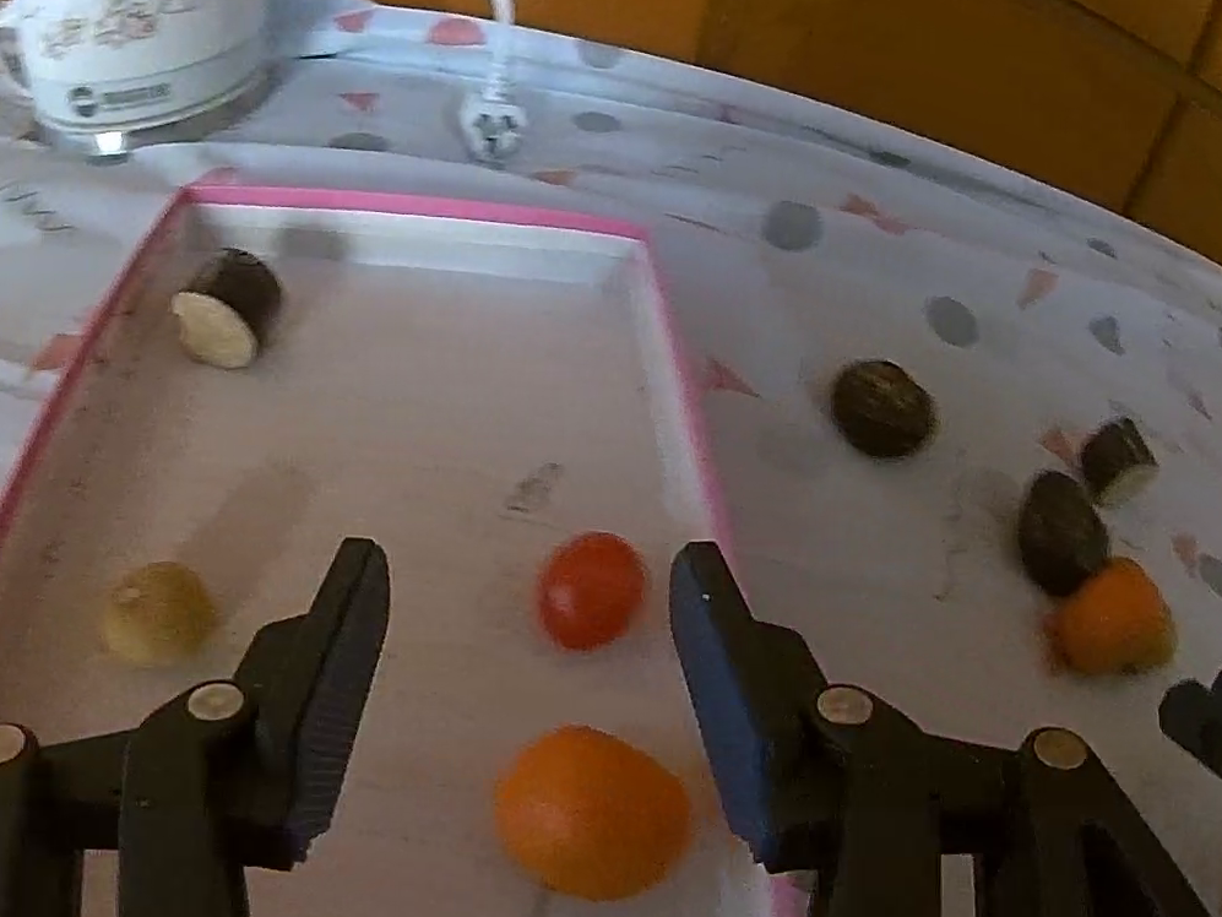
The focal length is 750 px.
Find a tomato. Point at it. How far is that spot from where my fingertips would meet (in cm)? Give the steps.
Where the fingertips would meet: pixel (523, 552), depth ≈ 13.1 cm
Tomato: pixel (596, 579), depth ≈ 17.6 cm
Forward = object depth − fingertip depth = 17.6 − 13.1 = 4.5 cm
Right of the fingertips ≈ 1.7 cm
Down from the fingertips ≈ 1.9 cm
Straight-line distance = √(forward² + right² + down²) = √(4.5² + 1.7² + 1.9²) = 5.2 cm
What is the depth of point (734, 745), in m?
0.078
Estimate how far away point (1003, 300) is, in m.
0.356
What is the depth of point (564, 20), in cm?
46.1
